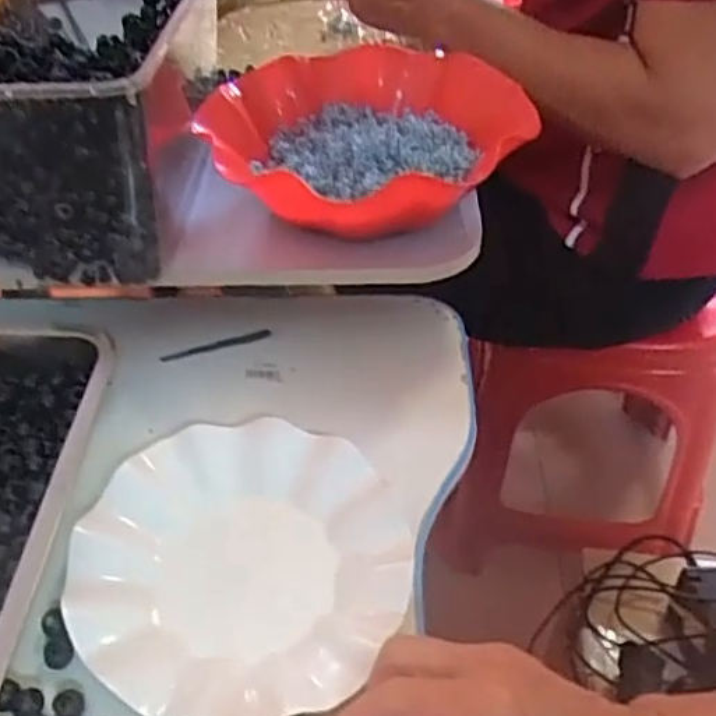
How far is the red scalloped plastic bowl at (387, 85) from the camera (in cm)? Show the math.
Opposite edges: (213, 163), (538, 115)
True span: about 23.2 cm
Span in pixels = sqrt((538 - 213)^2 + (163 - 115)^2) = 329 px
Focal length: about 810 px
Distance = focal length * true span / span in pixels = 810 * 23.2 / 329 = 57.1 cm
